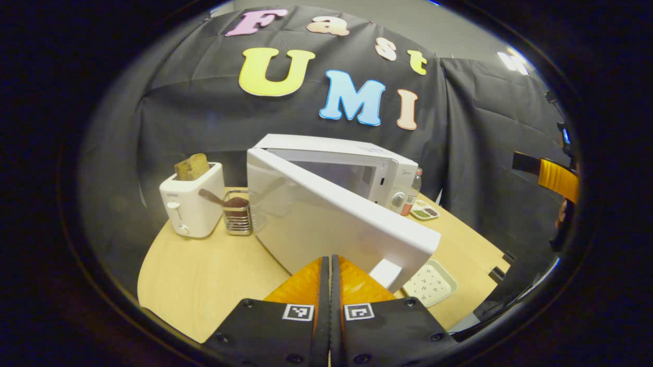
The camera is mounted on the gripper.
Do you think the spot at <278, 68> or the spot at <437, 129> is closer to the camera? Tell me briefly.
The spot at <278, 68>.
How far is the spot at <190, 147> to the spot at <253, 203>? Tell me briefly.
Somewhere around 56.2 cm.
Is the spot at <253, 203> nearer the camera than the spot at <190, 147>, or is it the reverse? Tell me briefly.
the spot at <253, 203>
What is the depth separation between the spot at <338, 280> and the spot at <267, 246>, the farther of the two? Tell me briefly.
Close to 25.0 cm.
How far do you reckon the spot at <278, 68> is from the spot at <267, 246>? Tell me briefly.
About 81.3 cm, straight-line.
What is the distance between the camera and the spot at <423, 123>? Answer in a sentence.
It's roughly 96.1 cm from the lens.
